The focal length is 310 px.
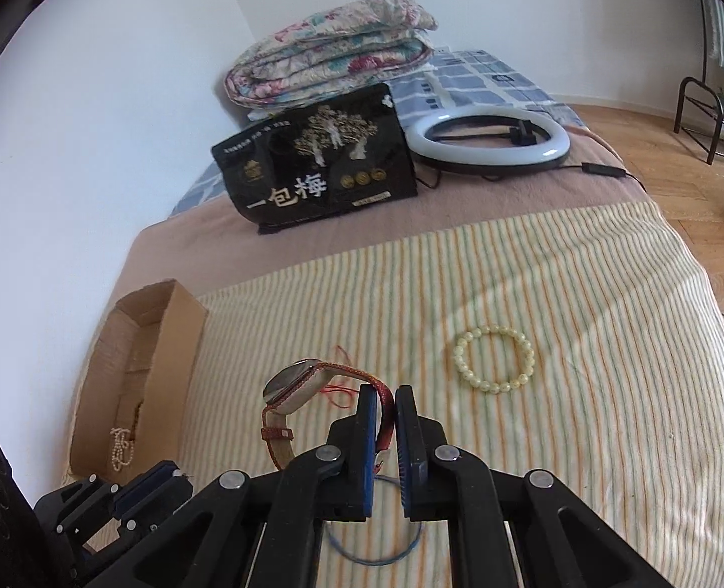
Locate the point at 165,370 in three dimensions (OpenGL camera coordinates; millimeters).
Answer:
(-200, -73, -259)

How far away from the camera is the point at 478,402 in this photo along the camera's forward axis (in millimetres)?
197

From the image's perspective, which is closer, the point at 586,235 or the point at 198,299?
the point at 586,235

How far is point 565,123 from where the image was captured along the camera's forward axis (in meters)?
0.41

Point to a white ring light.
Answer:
(487, 137)

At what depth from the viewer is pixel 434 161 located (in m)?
0.36

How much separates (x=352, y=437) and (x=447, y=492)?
33 millimetres

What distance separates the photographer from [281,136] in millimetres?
319

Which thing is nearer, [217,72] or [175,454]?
[175,454]

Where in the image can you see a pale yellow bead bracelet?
[495,360]

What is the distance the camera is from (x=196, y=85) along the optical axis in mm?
766

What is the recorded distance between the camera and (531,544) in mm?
42

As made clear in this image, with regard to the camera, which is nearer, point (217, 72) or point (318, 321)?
point (318, 321)

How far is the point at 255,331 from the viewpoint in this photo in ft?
1.00

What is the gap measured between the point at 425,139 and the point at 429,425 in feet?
1.27

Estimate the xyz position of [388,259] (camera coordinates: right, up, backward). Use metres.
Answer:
(0.026, 0.035, -0.306)

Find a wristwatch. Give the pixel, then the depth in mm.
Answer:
[297, 390], 125 mm

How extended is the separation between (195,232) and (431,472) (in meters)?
0.58

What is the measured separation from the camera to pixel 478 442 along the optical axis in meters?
0.18

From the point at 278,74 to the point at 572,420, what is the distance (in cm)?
117.1
